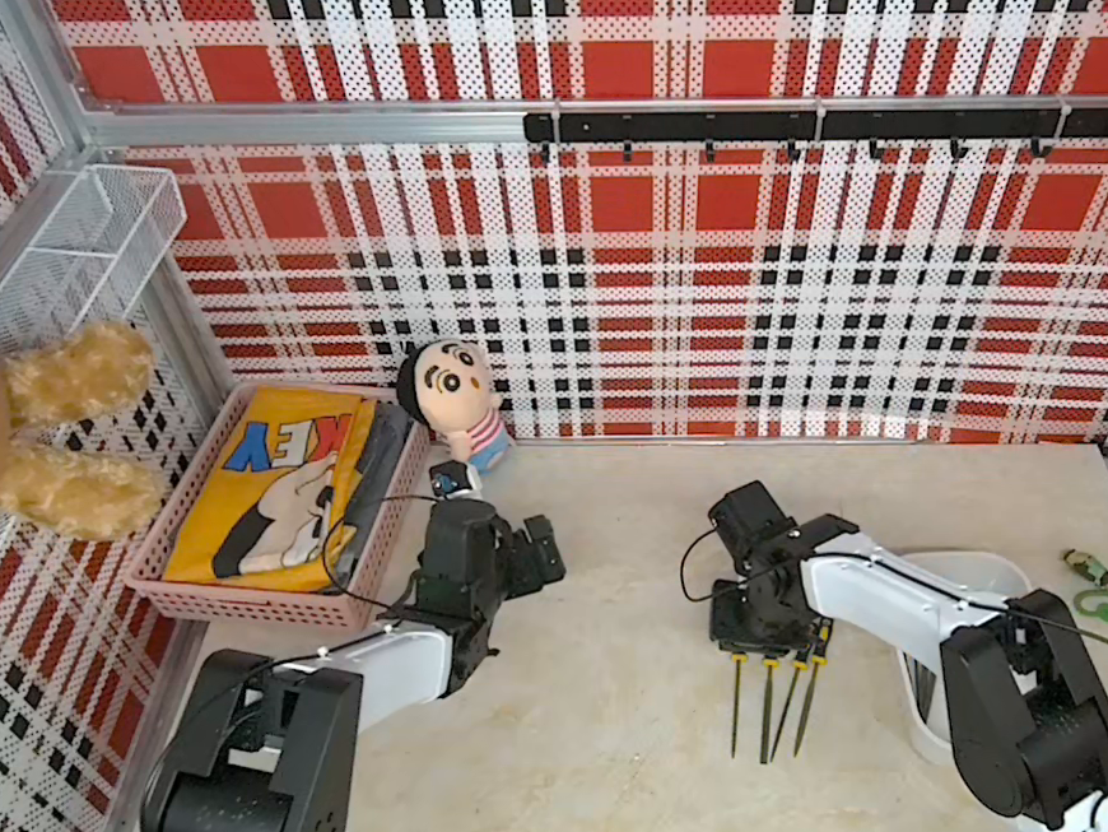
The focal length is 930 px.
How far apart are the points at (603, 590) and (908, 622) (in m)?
0.491
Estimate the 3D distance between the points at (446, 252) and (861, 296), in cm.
49.3
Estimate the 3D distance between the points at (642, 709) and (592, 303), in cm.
48.7
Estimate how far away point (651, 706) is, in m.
0.994
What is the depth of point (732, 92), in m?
0.909
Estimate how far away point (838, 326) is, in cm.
116.7
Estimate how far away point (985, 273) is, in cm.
109.5
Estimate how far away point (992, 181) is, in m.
0.997
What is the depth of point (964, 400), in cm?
124.1
